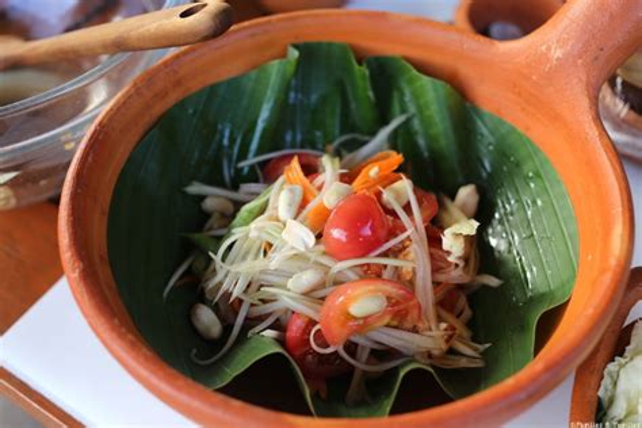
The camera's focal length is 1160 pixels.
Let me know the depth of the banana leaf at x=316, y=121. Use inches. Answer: ~19.8 inches
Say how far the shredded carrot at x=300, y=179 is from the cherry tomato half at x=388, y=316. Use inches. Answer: ~2.8 inches
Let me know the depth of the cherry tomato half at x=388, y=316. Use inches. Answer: ~16.4 inches
